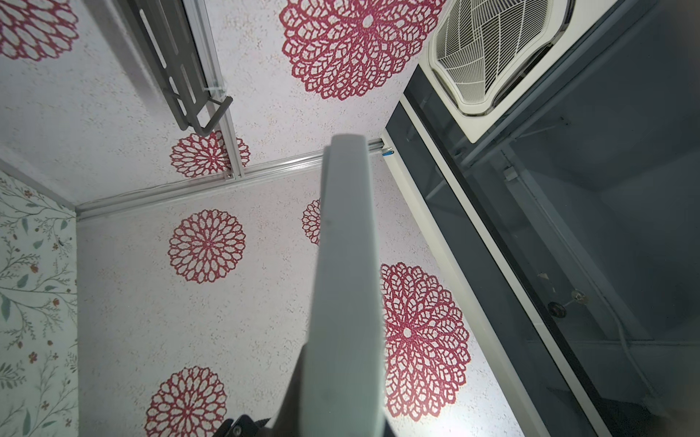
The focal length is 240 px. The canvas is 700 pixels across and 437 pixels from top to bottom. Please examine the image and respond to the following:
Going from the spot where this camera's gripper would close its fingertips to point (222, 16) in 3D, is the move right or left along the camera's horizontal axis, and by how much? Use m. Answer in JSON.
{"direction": "left", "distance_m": 0.182}

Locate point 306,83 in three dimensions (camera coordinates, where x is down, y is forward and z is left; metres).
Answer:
(-0.308, 0.602, 0.056)

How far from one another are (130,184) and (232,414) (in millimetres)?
620

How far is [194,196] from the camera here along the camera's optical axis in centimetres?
75.6

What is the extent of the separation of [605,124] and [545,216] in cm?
71.8

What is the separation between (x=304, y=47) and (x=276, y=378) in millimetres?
594

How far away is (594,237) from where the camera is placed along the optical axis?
1.77 meters

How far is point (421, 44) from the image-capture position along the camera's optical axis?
24.52 inches

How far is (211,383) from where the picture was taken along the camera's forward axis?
59.0cm

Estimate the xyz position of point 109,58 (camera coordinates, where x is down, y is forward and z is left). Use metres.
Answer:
(-0.255, 0.418, 0.374)

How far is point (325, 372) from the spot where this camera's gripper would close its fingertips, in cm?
5.2

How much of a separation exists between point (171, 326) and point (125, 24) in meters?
0.60

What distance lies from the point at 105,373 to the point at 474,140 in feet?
7.43

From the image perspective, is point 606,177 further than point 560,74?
Yes

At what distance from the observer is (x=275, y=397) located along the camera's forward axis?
0.243 ft

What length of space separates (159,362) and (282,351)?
29.1 cm

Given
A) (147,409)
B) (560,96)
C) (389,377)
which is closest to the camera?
(389,377)

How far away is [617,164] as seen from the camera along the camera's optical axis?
70.04 inches

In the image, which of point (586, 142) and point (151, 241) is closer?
point (151, 241)

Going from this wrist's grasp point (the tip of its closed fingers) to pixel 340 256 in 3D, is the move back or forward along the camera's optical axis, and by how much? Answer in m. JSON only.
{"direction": "back", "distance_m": 0.036}

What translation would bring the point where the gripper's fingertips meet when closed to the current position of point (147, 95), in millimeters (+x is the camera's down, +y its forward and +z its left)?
(-280, 401, 364)

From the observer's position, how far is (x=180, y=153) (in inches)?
25.58

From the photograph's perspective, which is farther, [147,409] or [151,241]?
[151,241]

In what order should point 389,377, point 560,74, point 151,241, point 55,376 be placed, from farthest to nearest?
point 560,74 → point 151,241 → point 55,376 → point 389,377

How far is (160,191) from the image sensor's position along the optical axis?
0.72m

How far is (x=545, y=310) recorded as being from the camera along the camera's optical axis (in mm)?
1640

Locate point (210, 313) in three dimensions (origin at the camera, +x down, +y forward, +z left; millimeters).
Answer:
(237, 647, 313)
